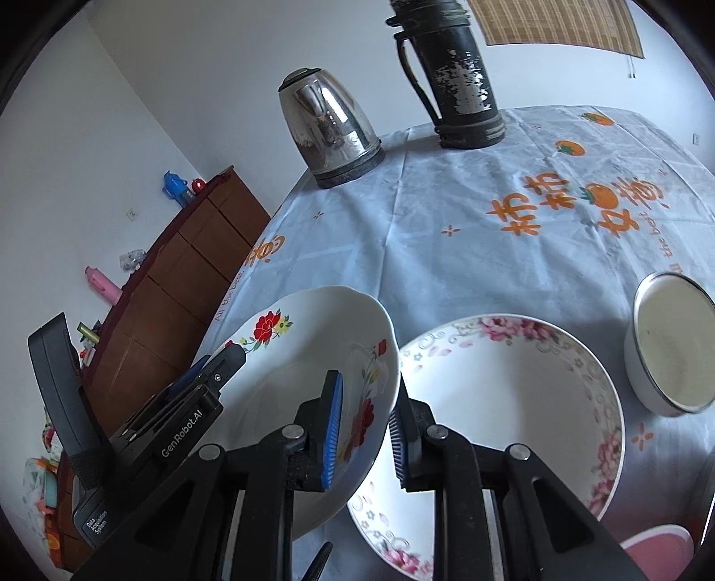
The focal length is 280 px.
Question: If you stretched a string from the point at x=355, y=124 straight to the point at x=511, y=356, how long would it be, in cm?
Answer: ~48 centimetres

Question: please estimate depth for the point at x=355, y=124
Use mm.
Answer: ~439 millimetres

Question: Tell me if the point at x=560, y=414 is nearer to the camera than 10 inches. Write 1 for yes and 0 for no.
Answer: 1

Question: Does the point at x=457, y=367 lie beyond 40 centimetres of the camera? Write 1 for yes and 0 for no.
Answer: 0

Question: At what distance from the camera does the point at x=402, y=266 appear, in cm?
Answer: ~29 centimetres

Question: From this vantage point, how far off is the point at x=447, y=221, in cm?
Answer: ~30 centimetres

